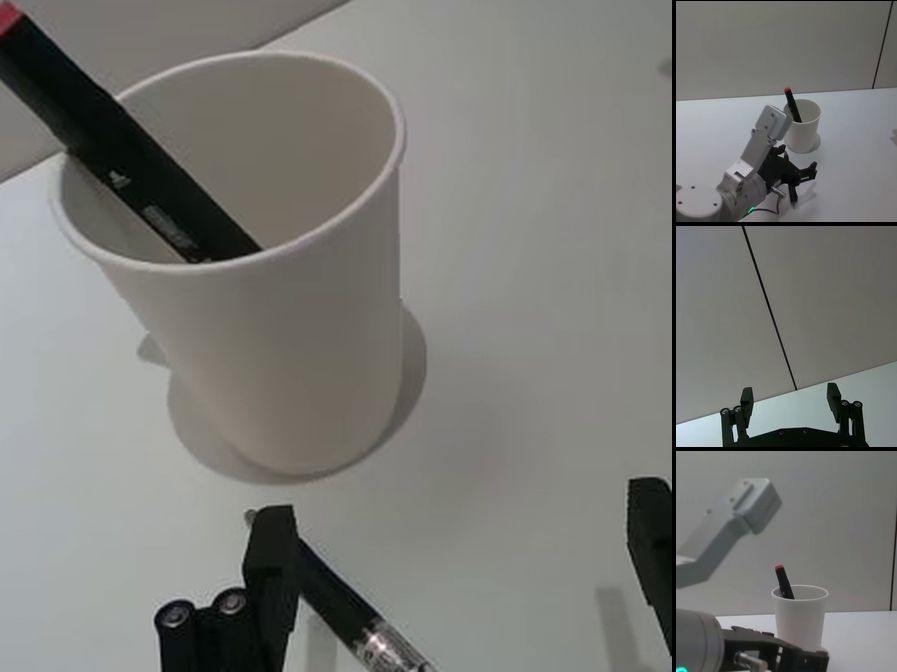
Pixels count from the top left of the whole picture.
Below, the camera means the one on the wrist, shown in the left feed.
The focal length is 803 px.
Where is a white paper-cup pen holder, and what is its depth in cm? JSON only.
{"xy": [287, 339], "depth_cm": 20.0}
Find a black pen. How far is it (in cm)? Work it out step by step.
Position in the image: (106, 139)
Endpoints: (85, 168), (134, 120)
Size in pixels = √((134 − 85)² + (168 − 120)²) = 69 px
Real size ≈ 1.8 cm
Distance from the camera = focal length × real size / size in pixels = 803 × 1.8 / 69 = 20.9 cm
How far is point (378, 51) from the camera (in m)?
0.439
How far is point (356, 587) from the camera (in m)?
0.226
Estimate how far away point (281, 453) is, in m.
0.246
